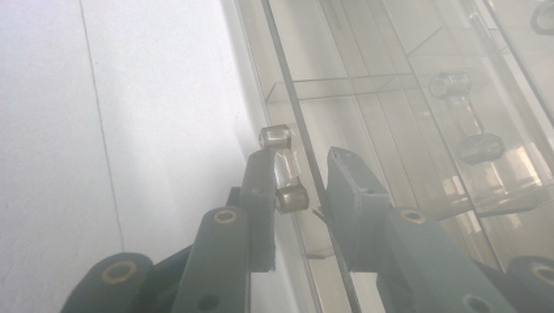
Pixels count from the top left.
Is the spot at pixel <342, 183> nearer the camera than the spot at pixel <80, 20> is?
Yes.
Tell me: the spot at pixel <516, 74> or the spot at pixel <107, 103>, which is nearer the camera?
The spot at pixel <516, 74>.
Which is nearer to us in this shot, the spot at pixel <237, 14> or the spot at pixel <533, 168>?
The spot at pixel <533, 168>.
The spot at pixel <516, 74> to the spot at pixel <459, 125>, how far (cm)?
2.2 cm.
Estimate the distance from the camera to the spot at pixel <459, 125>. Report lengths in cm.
10.1 cm.
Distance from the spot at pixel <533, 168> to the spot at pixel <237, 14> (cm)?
13.7 cm.
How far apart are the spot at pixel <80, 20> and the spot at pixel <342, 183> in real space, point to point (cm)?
12.7 cm.
